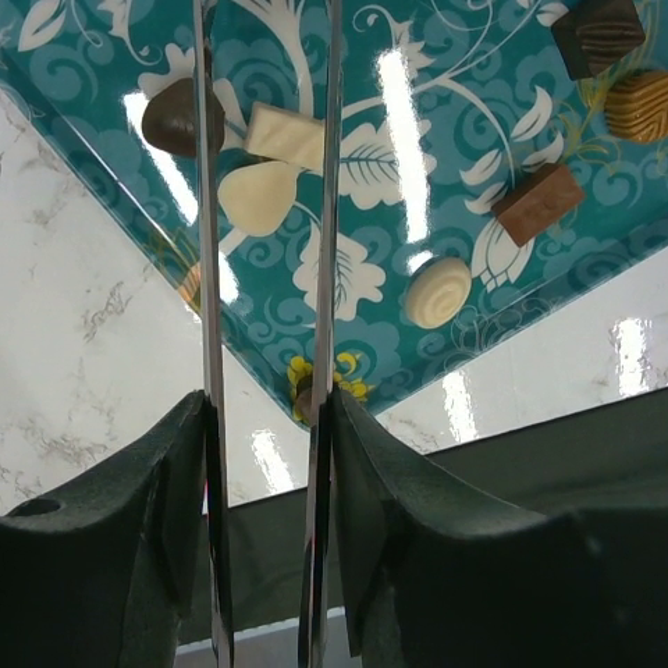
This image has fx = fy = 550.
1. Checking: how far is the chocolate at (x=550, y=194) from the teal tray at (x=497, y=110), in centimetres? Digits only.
4.4
